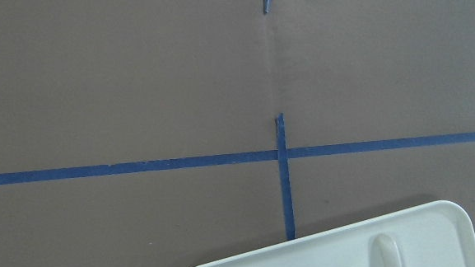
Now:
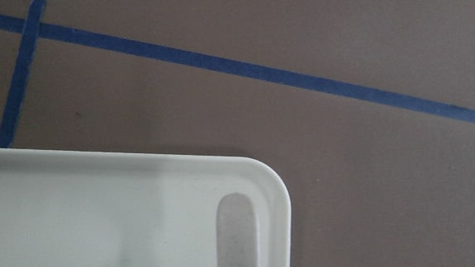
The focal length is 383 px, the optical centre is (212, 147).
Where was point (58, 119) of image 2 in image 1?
[316, 207]
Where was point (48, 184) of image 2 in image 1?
[325, 250]
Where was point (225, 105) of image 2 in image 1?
[408, 168]
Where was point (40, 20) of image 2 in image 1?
[286, 147]
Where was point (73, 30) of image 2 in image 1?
[307, 148]
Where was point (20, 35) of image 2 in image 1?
[277, 160]
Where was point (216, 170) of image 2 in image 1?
[419, 213]
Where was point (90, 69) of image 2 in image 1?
[325, 170]
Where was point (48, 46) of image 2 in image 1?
[296, 163]
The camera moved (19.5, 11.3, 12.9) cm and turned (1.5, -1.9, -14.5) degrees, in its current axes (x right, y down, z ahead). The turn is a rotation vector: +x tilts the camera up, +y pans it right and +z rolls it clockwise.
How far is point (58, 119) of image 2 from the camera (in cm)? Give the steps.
In image 1: (316, 207)
Lens distortion: small
Without the rotation = (316, 207) rotated by (-1.5, 1.9, 14.5) degrees = (310, 244)
Shift in x = 310 - 58 = 252 px
Pixels from centre = 310 - 212 = 98 px
Depth = (focal length * move right - pixels from centre * move ahead) / shift = (383 * 19.5 - 98 * 12.9) / 252 = (7468.5 - 1264.2) / 252 = 6204.3 / 252 = 24.6 cm
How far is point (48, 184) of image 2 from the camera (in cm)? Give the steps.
In image 1: (325, 250)
Lens distortion: small
Without the rotation = (325, 250) rotated by (-1.5, 1.9, 14.5) degrees = (308, 289)
Shift in x = 308 - 48 = 260 px
Pixels from centre = 308 - 212 = 96 px
Depth = (focal length * move right - pixels from centre * move ahead) / shift = (383 * 19.5 - 96 * 12.9) / 260 = (7468.5 - 1238.4) / 260 = 6230.1 / 260 = 24.0 cm
